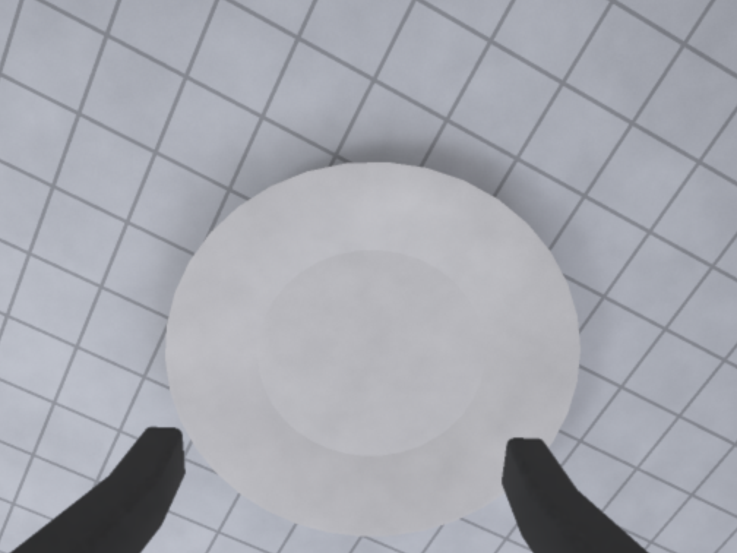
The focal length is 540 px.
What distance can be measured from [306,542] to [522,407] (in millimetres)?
173

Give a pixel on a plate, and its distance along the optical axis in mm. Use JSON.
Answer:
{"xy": [370, 347], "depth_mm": 316}

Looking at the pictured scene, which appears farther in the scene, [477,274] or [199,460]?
[199,460]

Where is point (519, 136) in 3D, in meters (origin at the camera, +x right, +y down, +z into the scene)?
(0.079, -0.073, 0.282)

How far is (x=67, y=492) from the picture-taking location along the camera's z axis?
35.1cm

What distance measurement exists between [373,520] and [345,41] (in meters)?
0.281

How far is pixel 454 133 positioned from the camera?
0.923 ft

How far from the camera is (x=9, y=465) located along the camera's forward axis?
344 millimetres

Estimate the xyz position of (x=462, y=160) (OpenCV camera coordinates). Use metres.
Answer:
(0.050, -0.062, 0.286)

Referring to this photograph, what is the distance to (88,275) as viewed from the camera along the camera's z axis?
0.303 m

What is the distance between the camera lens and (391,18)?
263 mm

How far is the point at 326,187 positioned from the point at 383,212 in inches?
1.30

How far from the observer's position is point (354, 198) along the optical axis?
278 mm

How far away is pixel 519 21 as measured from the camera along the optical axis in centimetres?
26.4

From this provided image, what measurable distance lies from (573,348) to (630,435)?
8.5 centimetres

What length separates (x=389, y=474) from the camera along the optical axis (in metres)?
0.340
